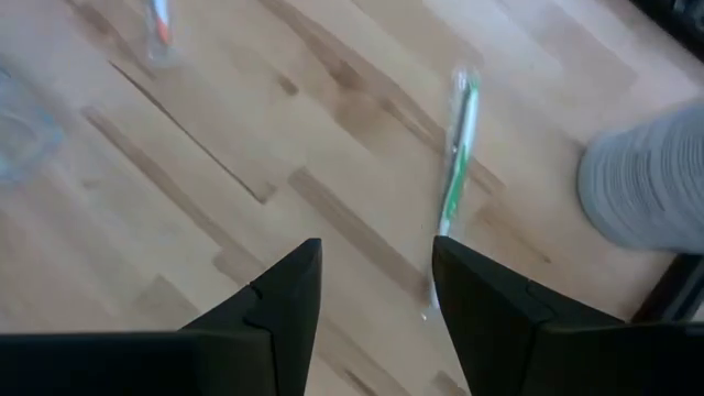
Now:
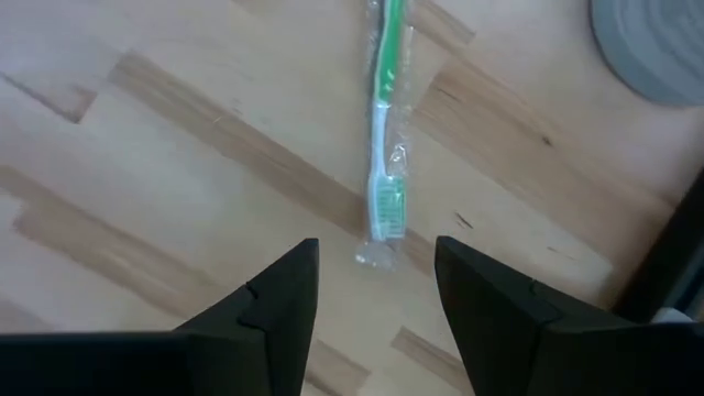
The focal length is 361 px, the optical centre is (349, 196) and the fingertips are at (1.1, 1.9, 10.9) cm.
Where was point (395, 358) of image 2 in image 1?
[433, 392]
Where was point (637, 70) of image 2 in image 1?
[604, 224]
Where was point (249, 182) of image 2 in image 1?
[359, 259]
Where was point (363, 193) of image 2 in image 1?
[427, 274]
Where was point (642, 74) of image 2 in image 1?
[607, 226]
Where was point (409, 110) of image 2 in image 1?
[462, 229]
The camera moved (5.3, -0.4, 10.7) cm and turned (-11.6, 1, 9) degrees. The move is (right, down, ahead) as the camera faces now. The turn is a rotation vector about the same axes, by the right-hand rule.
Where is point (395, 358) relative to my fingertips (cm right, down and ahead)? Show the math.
Same point in image 1: (433, 392)
Lens distortion: small
Corrected for the turn = (433, 392) rotated by (11.6, -1, -9) degrees = (442, 292)
Parallax in y = 292 − 358 = -66 px
Pixels from centre = 292 − 196 = 96 px
Depth = (focal length × move down − pixels from centre × move ahead) ÷ parallax = (361 × (-0.4) − 96 × 10.7) ÷ (-66) = (-144.4 − 1027.2) ÷ (-66) = -1171.6 ÷ (-66) = 17.8 cm
Right of the camera = (x − centre x) × depth ÷ focal length = (395 − 349) × 17.8 ÷ 361 = 2.3 cm
Down from the camera = (y − centre y) × depth ÷ focal length = (358 − 196) × 17.8 ÷ 361 = 8.0 cm
Offset = (right, down, depth) − fingertips = (2.3, 8.0, 17.8) − (1.1, 1.9, 10.9) = (1.2, 6.1, 6.9) cm
Is that point where the fingertips would close? no
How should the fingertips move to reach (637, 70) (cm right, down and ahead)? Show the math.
Same point in image 1: (604, 224)
Lens distortion: small
Corrected for the turn = (604, 224) rotated by (11.6, -1, -9) degrees = (594, 111)
Parallax in x = 594 − 637 = -43 px
Pixels from centre = 594 − 349 = 245 px
Depth = (focal length × move right − pixels from centre × move ahead) ÷ parallax = (361 × 5.3 − 245 × 10.7) ÷ (-43) = (1913.3 − 2621.5) ÷ (-43) = -708.2 ÷ (-43) = 16.5 cm
Right of the camera ≈ 13.4 cm
Down from the camera ≈ -5.8 cm
Offset = (right, down, depth) − fingertips = (13.4, -5.8, 16.5) − (1.1, 1.9, 10.9) = (12.3, -7.7, 5.6) cm
Is that point where the fingertips would close? no
